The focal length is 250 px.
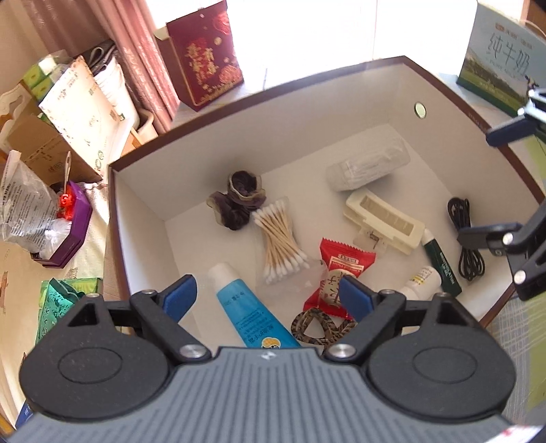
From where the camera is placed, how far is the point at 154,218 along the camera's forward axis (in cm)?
25.9

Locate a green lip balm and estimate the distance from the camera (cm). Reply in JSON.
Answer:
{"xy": [440, 266], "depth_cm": 21.9}

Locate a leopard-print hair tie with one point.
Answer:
[321, 327]

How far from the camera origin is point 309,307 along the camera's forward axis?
0.221m

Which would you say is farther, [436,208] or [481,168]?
[436,208]

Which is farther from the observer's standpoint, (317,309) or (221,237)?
(221,237)

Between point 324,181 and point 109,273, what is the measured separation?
485 mm

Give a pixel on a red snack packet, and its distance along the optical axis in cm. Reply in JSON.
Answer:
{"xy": [341, 266], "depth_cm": 21.3}

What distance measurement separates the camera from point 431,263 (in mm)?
228

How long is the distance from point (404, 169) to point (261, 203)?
18.4cm

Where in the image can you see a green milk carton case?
(498, 61)

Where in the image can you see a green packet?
[61,307]

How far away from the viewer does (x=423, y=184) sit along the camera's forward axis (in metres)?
0.265

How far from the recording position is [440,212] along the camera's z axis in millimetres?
249

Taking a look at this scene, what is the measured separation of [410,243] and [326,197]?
0.348 feet

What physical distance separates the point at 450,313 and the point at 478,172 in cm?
21.2

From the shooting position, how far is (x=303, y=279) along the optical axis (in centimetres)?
23.1

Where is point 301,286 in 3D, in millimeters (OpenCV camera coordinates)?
(28, 59, 231)

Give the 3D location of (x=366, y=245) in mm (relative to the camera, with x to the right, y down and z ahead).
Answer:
(98, 22, 247)

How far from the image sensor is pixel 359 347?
0.063 meters

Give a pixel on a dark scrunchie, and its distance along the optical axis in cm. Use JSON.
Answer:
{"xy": [239, 199], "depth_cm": 24.0}

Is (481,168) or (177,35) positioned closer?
(481,168)

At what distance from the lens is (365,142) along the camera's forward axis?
0.991ft
